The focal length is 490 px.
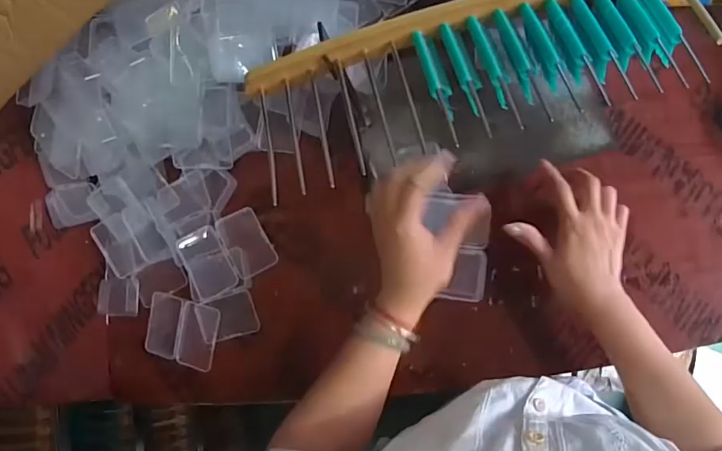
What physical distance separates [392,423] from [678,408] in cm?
28.3

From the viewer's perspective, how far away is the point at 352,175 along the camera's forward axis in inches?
24.15

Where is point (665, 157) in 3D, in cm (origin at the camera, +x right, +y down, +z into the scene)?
(36.1, -8.5, 49.7)

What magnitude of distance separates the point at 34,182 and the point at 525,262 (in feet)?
2.04

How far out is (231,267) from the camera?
580 mm

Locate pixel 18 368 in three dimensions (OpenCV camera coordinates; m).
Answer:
(-0.412, 0.164, 0.459)

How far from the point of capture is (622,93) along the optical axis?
0.53 m

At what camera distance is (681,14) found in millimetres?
549

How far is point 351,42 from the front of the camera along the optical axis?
466 mm

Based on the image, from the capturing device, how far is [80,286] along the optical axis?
24.21 inches

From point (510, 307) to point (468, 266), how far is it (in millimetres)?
71

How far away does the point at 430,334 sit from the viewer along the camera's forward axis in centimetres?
53.0

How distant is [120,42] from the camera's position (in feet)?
1.53

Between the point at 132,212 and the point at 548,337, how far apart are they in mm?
546

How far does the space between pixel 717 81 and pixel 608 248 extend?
1.077 feet

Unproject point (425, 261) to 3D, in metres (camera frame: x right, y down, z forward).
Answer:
(0.057, 0.031, 0.427)

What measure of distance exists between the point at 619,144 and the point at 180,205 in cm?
55.6

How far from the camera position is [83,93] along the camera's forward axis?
18.66 inches
